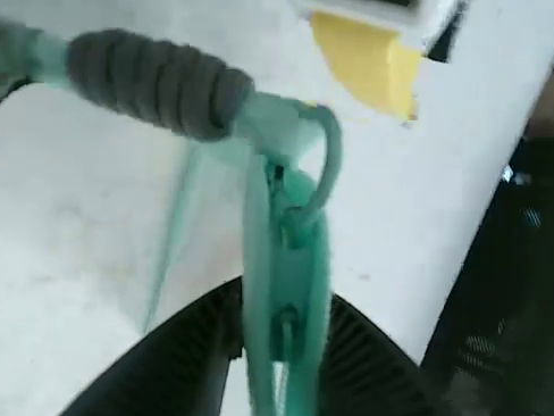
Query: How far do you reckon the point at (182, 355) is from the point at (49, 190)? In centimeters, please. Just the number.
Result: 14.9
Query: is the point at (184, 359) further away than 5 centimetres from cam
Yes or no?
Result: yes
Query: depth from camera for the point at (225, 242)
In centimeters, please. Just the number.
Result: 28.6
